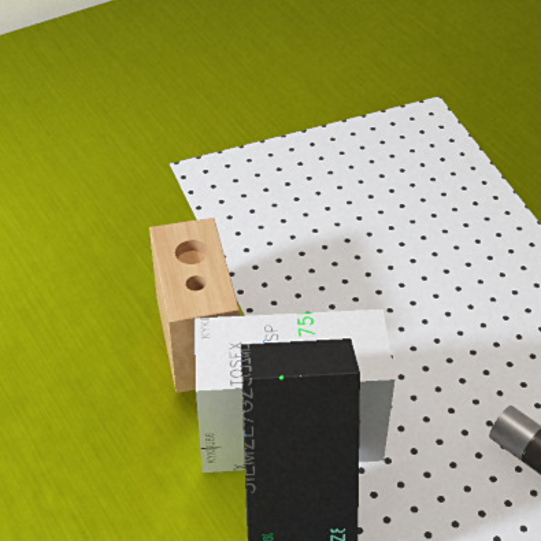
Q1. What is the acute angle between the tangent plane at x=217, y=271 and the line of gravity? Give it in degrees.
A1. 90

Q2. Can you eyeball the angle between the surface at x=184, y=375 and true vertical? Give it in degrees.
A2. 0

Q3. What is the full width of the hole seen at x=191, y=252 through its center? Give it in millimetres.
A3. 18

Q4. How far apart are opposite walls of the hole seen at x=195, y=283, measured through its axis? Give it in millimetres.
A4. 11

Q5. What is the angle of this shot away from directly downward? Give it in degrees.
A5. 42

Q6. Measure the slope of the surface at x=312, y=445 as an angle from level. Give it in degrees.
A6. 67

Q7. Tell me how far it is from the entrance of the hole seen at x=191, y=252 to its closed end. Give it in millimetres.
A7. 9

